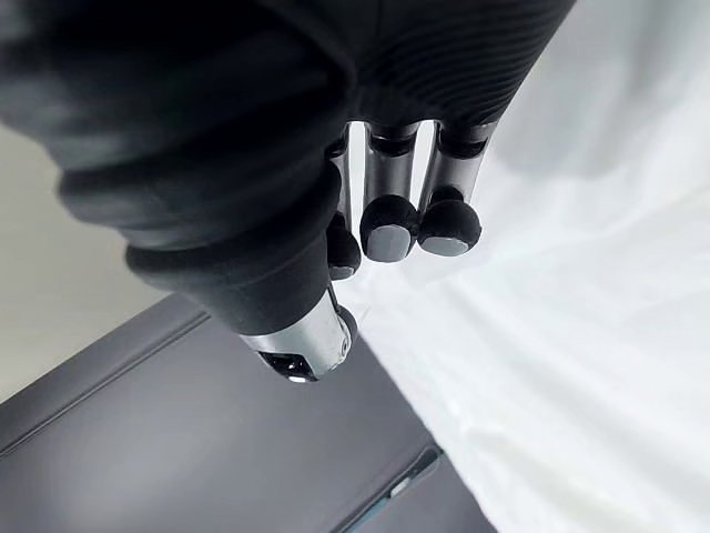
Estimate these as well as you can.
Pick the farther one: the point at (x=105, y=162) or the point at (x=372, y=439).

The point at (x=372, y=439).

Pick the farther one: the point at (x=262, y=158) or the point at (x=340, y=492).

The point at (x=340, y=492).

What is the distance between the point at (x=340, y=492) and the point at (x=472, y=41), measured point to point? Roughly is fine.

155 cm.

